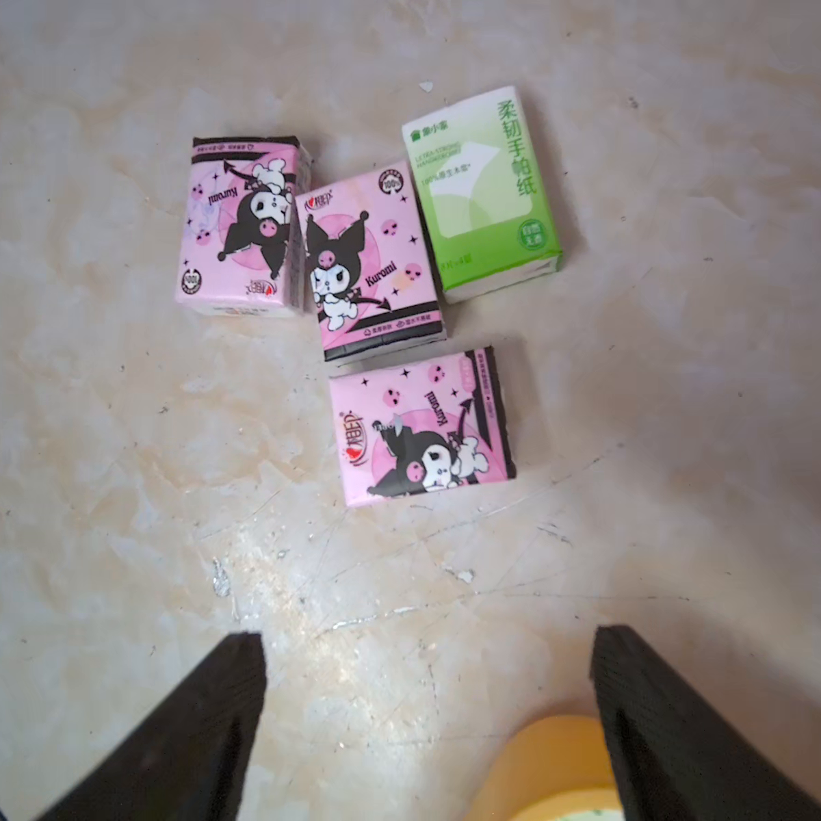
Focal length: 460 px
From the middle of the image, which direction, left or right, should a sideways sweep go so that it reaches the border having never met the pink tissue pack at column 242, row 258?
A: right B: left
A
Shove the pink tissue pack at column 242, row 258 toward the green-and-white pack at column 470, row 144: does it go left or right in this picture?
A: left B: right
B
